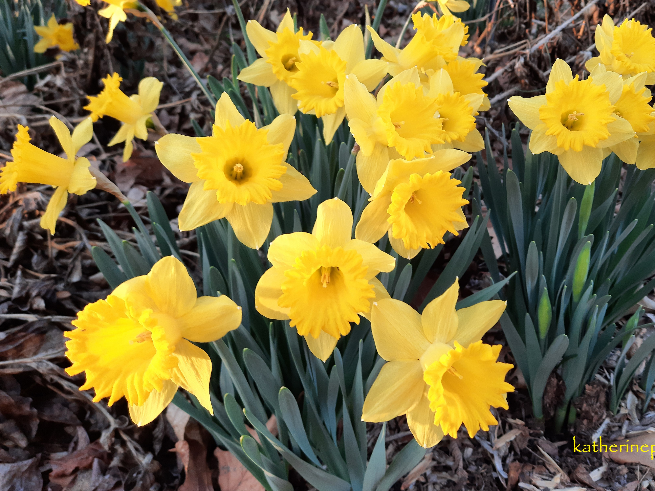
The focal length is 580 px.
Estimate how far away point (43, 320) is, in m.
0.49
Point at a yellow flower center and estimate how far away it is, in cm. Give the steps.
Pixel: (465, 385)
Endpoints: (458, 342), (472, 438)
Span in the image = √((472 − 458)² + (438 − 342)²) = 97 px
Actual span ≈ 4.7 cm
Distance from the camera = focal length × actual span / span in the image = 580 × 4.7 / 97 = 28.1 cm
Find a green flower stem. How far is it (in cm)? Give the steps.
Pixel: (174, 45)
Endpoints: (137, 3), (215, 107)
Span in the image = √((215 − 137)² + (107 − 3)²) = 130 px
Actual span ≈ 10.5 cm
Distance from the camera = focal length × actual span / span in the image = 580 × 10.5 / 130 = 46.8 cm
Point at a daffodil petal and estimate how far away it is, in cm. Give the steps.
Pixel: (394, 391)
Endpoints: (366, 421), (419, 361)
Span in the image = √((419 − 366)² + (421 − 361)²) = 80 px
Actual span ≈ 4.0 cm
Distance from the camera = focal length × actual span / span in the image = 580 × 4.0 / 80 = 29.0 cm
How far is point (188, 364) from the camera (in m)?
0.28
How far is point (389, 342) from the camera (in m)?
0.29
